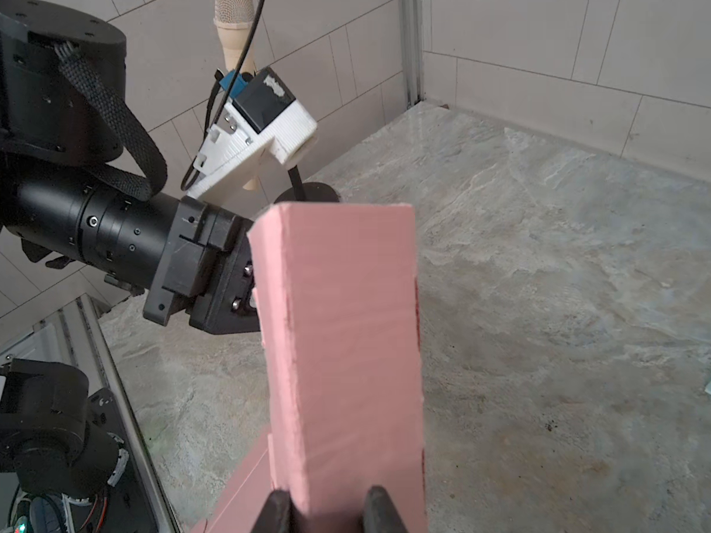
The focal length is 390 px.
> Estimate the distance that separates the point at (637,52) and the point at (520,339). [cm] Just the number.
40.0
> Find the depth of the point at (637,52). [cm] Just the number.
56.1
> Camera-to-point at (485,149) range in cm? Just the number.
68.4
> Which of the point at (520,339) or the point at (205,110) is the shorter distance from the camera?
point at (520,339)
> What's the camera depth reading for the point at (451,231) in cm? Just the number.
56.8
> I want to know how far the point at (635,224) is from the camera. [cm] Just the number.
52.3
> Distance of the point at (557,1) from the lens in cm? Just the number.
59.8
